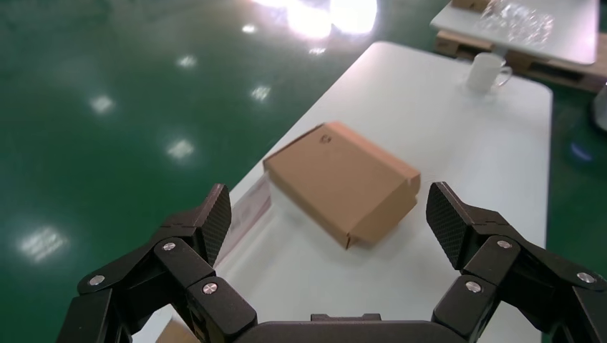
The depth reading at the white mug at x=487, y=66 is 720 millimetres.
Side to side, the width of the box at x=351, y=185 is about 271 millimetres.
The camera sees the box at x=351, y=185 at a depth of 598 millimetres.
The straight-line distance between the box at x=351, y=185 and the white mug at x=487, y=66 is 452 millimetres.
